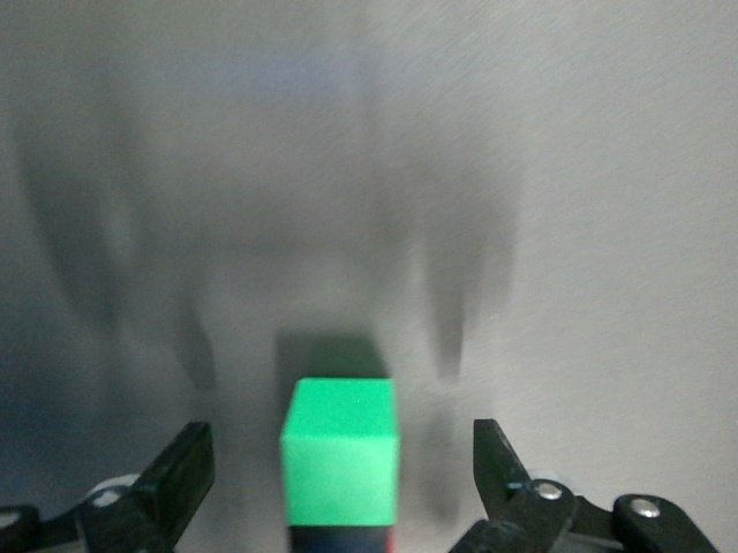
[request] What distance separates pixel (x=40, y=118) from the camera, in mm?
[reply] Close to 139 mm.
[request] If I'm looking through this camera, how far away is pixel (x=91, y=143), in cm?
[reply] 14.2 cm, roughly.
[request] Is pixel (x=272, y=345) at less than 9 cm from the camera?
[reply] no
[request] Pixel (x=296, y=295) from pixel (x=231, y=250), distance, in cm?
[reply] About 2.7 cm, straight-line.
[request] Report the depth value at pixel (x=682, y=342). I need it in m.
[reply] Roughly 0.167 m from the viewpoint.
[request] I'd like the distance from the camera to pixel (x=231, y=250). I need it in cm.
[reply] Close to 15.4 cm.
